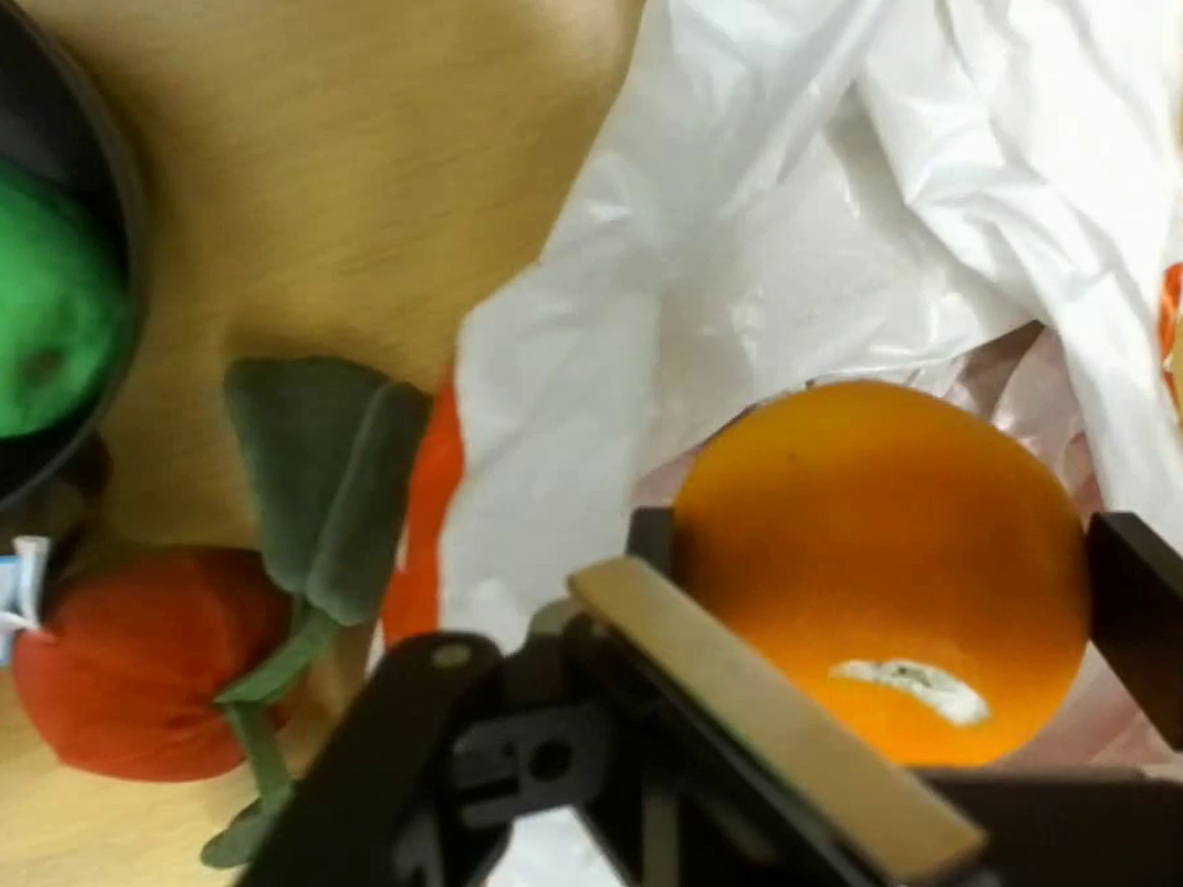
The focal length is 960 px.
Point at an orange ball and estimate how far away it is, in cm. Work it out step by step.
Pixel: (878, 509)
Opposite edges: (739, 422), (1063, 697)
Size in pixels = sqrt((1063 - 739)^2 + (697 - 422)^2) = 425 px
True size ≈ 6.6 cm
Distance = focal length * true size / size in pixels = 960 * 6.6 / 425 = 14.9 cm
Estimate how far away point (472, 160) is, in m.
0.33
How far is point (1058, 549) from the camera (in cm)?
14.9
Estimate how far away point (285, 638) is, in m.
0.30
